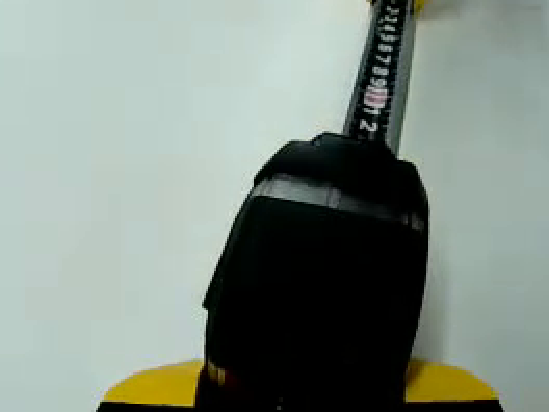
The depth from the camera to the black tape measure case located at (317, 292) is 3.2 inches.
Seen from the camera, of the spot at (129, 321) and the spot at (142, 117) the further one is the spot at (142, 117).
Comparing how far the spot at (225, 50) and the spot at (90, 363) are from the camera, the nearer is the spot at (90, 363).
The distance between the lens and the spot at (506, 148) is 7.9 inches.
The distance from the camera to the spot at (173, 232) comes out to 7.4 inches.
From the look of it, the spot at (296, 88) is 9.1 inches from the camera.
